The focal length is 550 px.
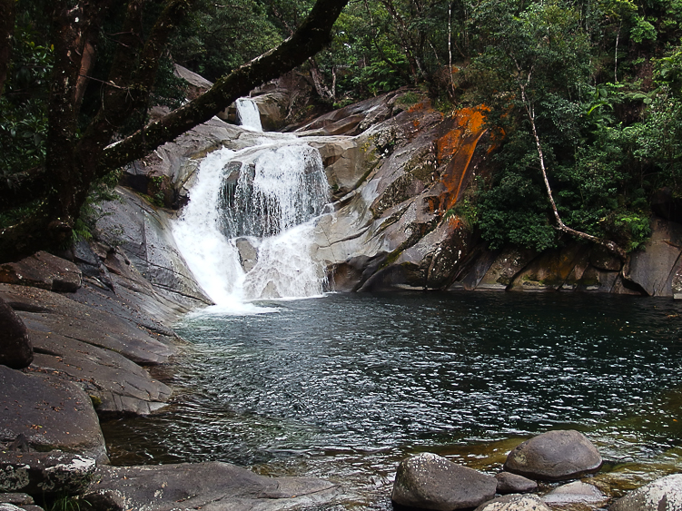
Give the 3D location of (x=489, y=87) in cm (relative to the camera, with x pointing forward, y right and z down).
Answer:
(2536, 700, -793)

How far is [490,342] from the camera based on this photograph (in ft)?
46.3

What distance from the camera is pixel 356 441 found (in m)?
8.04

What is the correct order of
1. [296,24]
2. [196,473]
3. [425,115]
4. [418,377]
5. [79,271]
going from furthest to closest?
[296,24]
[425,115]
[79,271]
[418,377]
[196,473]

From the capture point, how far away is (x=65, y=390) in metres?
7.98

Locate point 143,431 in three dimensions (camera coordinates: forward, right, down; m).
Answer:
(8.40, -2.93, 2.63)

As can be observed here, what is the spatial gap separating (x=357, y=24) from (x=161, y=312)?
2403 centimetres

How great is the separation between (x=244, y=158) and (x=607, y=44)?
22.7 metres

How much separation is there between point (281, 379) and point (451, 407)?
3.62 m

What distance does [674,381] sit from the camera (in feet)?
34.3

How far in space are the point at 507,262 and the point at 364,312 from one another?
10292 millimetres

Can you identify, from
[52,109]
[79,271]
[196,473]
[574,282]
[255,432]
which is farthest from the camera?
[574,282]

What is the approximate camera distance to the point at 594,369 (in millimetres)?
11404

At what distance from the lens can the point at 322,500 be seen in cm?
612

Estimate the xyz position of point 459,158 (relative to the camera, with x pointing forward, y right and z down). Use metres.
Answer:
(26.82, 5.93, -4.83)

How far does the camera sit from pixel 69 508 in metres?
5.15

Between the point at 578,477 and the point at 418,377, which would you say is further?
the point at 418,377

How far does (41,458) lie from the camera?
5404 mm

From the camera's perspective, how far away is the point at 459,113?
27.8 m

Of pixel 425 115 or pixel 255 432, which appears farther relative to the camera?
pixel 425 115

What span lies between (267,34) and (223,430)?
3437 cm

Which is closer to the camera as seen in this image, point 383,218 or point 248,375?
point 248,375

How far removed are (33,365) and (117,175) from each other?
28.7 feet
